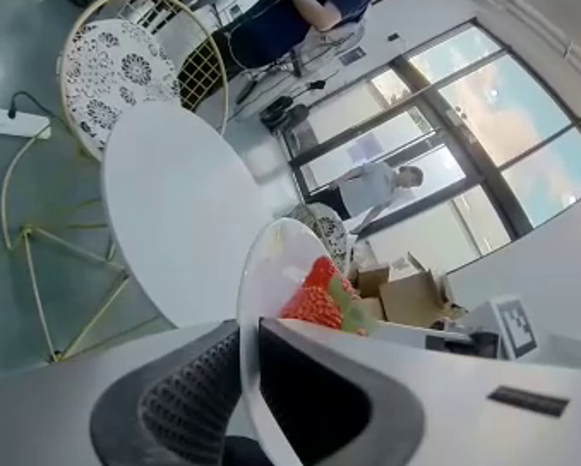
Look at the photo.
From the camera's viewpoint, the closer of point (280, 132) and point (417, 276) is point (417, 276).
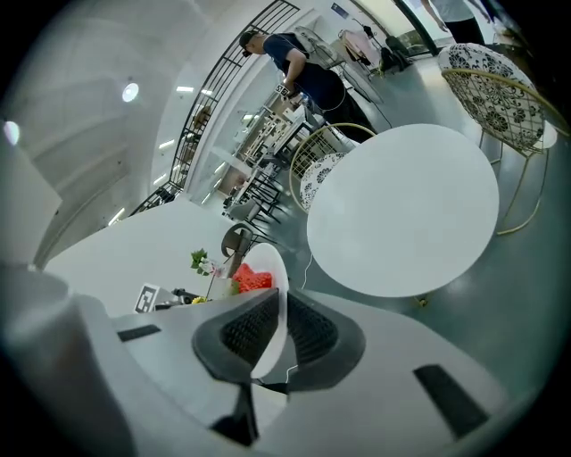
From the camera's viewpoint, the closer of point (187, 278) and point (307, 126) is point (307, 126).
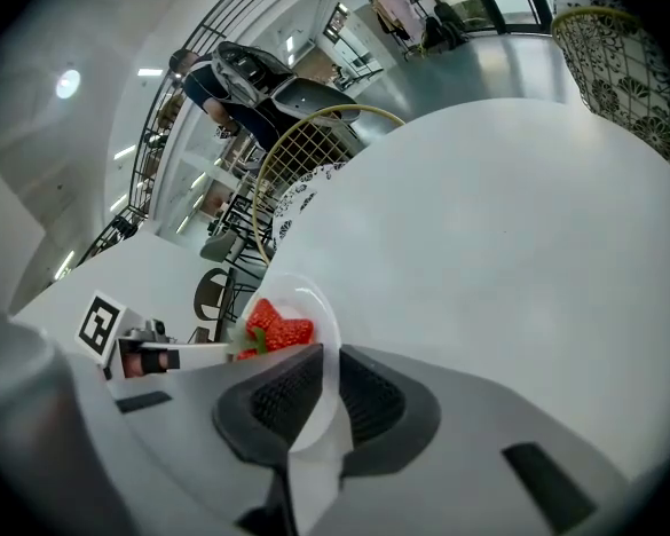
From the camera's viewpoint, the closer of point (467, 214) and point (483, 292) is point (483, 292).
